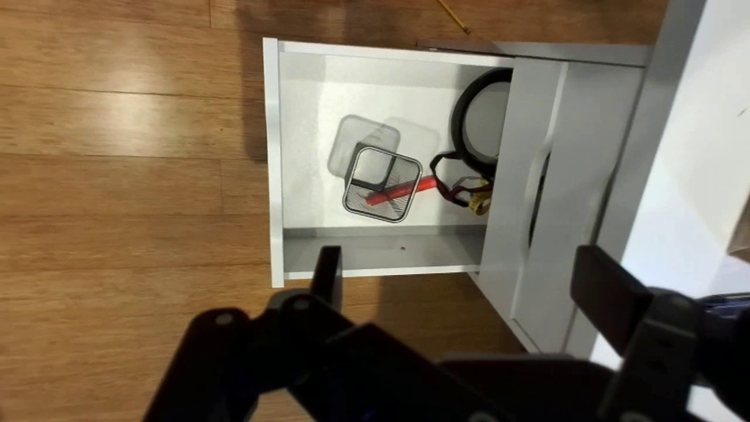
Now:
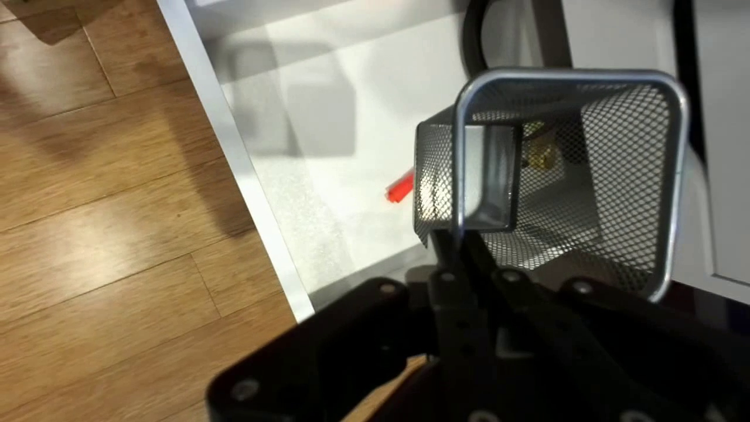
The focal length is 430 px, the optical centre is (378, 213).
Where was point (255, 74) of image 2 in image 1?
[306, 80]
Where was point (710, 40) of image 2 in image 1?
[547, 192]
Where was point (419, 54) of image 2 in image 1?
[422, 106]
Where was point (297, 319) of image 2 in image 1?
[271, 241]
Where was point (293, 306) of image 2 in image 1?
[271, 233]
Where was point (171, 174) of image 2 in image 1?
[228, 98]
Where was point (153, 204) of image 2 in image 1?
[207, 114]
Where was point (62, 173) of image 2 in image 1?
[153, 66]
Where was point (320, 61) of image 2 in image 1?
[353, 86]
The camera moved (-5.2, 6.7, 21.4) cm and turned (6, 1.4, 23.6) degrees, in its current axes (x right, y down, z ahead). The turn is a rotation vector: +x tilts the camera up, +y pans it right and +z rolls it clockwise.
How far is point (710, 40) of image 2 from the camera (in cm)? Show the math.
Same point in image 1: (547, 192)
Lens distortion: small
Corrected for the turn = (547, 192) rotated by (-6, -1.4, -23.6) degrees = (521, 173)
Shift in x = 521 − 710 = -189 px
Pixels from centre = 521 − 378 = 143 px
Depth = (focal length × move right − pixels from centre × move ahead) / shift = (430 × (-5.2) − 143 × 21.4) / (-189) = (-2236 − 3060.2) / (-189) = -5296.2 / (-189) = 28.0 cm
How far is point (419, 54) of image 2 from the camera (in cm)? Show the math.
Same point in image 1: (422, 106)
Lens distortion: small
Corrected for the turn = (422, 106) rotated by (-6, -1.4, -23.6) degrees = (374, 145)
Shift in y = 145 − 54 = 91 px
Pixels from centre = 145 − 213 = -68 px
Depth = (focal length × move down − pixels from centre × move ahead) / shift = (430 × 6.7 − (-68) × 21.4) / 91 = (2881 − (-1455.2)) / 91 = 4336.2 / 91 = 47.7 cm
